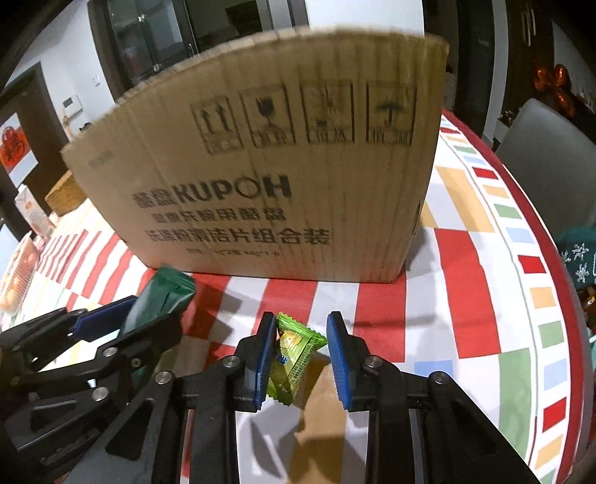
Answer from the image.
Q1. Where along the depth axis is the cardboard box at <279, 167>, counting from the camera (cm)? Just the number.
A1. 8.8

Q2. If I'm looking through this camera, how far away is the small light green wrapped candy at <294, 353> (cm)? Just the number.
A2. 10.9

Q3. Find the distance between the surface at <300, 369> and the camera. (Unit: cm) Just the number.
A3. 10.6

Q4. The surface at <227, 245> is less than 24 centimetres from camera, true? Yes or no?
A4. Yes

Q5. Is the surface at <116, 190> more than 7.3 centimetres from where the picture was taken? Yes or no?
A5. Yes

